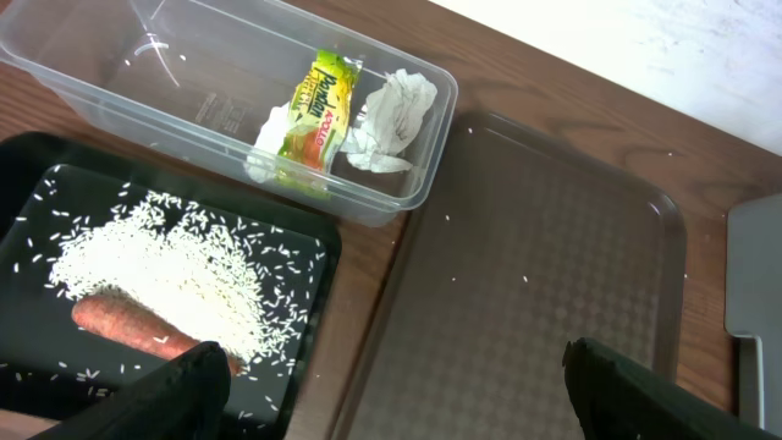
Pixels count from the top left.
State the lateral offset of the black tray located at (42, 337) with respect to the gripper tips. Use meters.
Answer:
left 0.270 meters
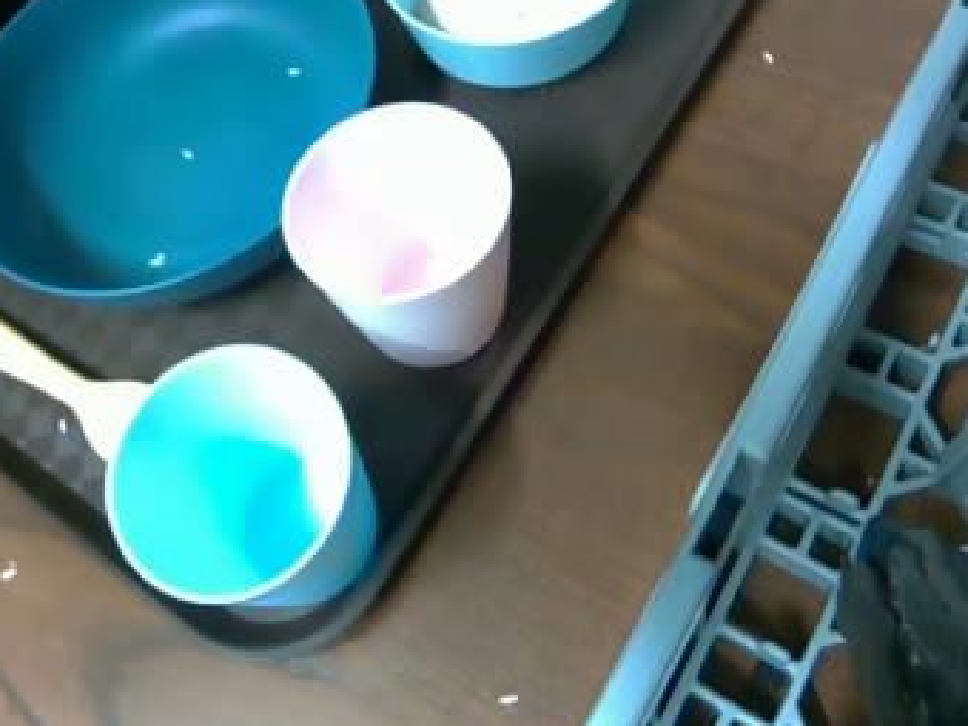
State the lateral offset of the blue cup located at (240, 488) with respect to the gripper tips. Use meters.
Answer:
left 0.049 meters
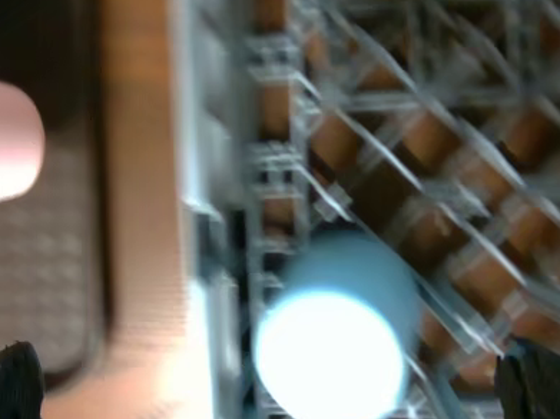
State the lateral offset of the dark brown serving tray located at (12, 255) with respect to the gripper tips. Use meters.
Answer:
left 0.166 meters
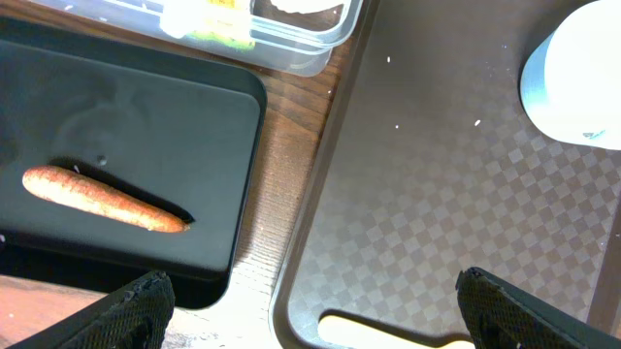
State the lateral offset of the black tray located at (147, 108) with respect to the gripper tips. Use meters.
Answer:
left 0.145 meters
